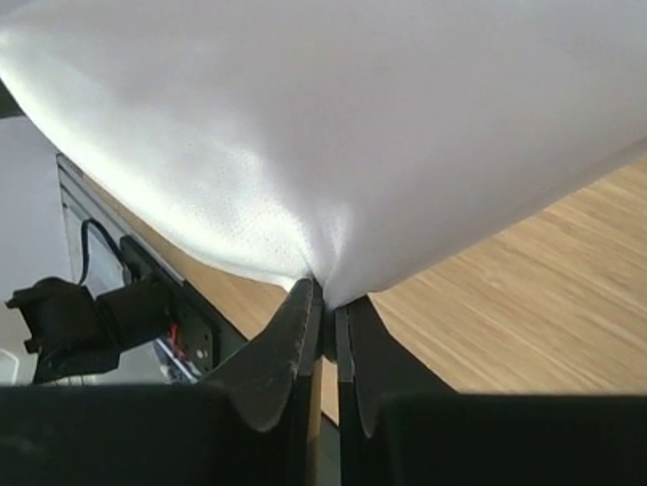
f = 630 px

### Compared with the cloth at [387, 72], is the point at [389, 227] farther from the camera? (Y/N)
N.

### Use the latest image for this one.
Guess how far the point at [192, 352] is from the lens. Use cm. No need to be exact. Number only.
63

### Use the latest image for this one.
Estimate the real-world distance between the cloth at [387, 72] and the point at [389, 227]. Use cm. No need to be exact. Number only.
6

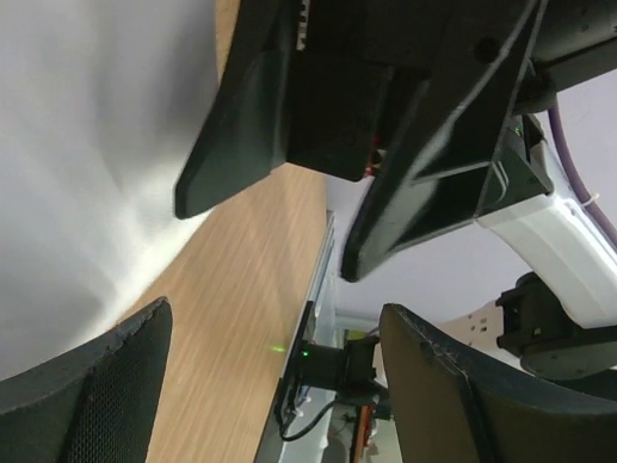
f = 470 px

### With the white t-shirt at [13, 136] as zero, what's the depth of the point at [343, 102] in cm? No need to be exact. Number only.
7

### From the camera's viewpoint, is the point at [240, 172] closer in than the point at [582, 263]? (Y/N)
Y.

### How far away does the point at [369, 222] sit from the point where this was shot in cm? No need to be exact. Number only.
13

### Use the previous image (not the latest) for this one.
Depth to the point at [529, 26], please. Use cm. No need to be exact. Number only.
19

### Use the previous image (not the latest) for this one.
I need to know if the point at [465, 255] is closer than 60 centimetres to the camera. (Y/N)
Y.

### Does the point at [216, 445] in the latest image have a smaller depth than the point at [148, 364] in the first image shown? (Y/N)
Y.

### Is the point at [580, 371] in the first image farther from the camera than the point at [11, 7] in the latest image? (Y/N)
Y.

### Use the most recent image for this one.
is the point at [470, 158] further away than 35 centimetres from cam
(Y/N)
N.

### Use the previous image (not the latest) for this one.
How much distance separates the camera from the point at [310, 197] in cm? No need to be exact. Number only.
15

